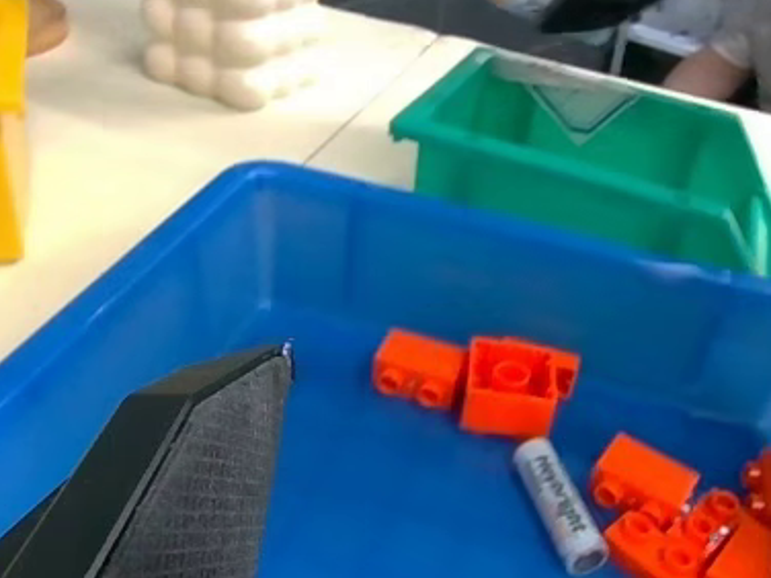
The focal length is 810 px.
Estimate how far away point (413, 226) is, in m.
0.300
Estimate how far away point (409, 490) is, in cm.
25.7
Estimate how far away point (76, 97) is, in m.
0.470
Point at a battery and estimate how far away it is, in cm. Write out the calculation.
Pixel: (581, 544)
Edges: (528, 441), (591, 567)
Size in the image = sqrt((591 - 528)^2 + (567 - 441)^2) = 141 px
Real size ≈ 4.5 cm
Distance from the camera = focal length * real size / size in the image = 810 * 4.5 / 141 = 25.9 cm
